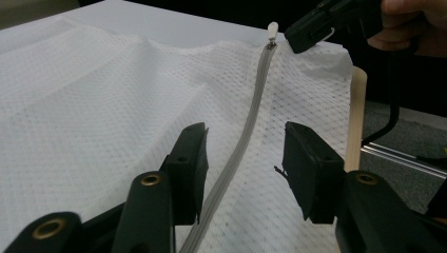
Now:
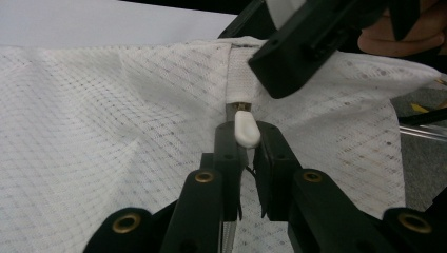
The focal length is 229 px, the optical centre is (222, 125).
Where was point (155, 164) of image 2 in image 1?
[213, 98]
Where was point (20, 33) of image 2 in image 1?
[130, 27]
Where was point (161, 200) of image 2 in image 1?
[214, 117]
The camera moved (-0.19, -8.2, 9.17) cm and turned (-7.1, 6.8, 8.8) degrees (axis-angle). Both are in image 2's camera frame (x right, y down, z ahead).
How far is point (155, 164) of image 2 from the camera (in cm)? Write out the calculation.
Match in image 1: (213, 98)
Lens distortion: small
Corrected for the turn = (213, 98) rotated by (7.1, -6.8, -8.8) degrees = (179, 72)
Parallax in y = 72 - 164 = -92 px
Pixels from centre = 72 - 125 = -53 px
Depth = (focal length * move down - pixels from centre * move ahead) / parallax = (229 * (-8.2) - (-53) * 9.17) / (-92) = (-1877.8 - (-486.01)) / (-92) = -1391.79 / (-92) = 15.1 cm
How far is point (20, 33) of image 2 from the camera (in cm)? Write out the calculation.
Match in image 1: (130, 27)
Lens distortion: small
Corrected for the turn = (130, 27) rotated by (7.1, -6.8, -8.8) degrees = (71, 4)
Parallax in x = 71 - 20 = 51 px
Pixels from centre = 71 - 222 = -151 px
Depth = (focal length * move right - pixels from centre * move ahead) / parallax = (229 * (-0.19) - (-151) * 9.17) / 51 = (-43.51 - (-1384.67)) / 51 = 1341.16 / 51 = 26.3 cm
